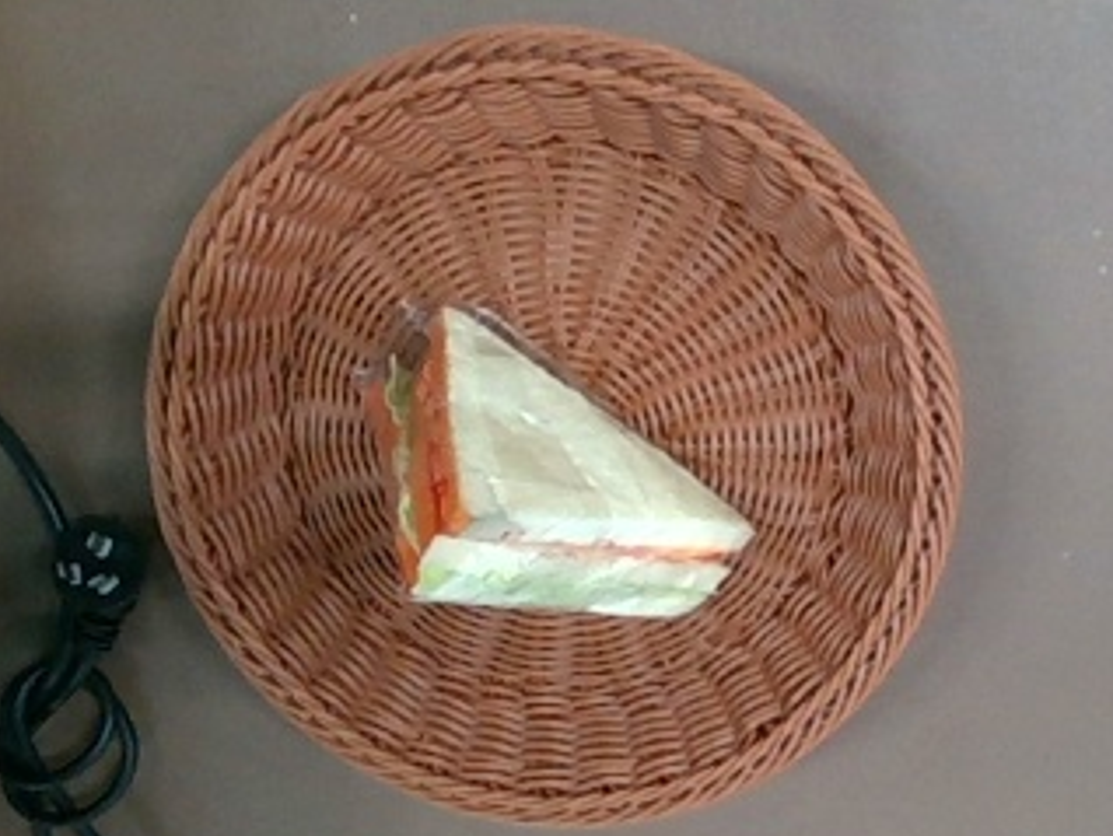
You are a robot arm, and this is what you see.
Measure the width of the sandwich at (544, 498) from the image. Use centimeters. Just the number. 12.4
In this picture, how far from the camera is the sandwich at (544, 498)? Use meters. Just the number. 0.436
